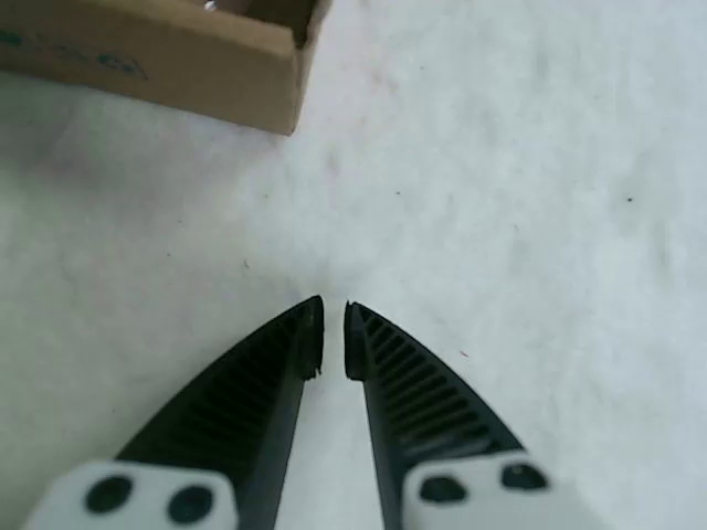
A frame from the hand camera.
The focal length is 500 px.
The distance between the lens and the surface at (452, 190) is 17.0 centimeters.
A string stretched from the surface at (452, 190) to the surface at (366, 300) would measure 4.8 centimeters.
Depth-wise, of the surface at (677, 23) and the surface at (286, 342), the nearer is the surface at (286, 342).
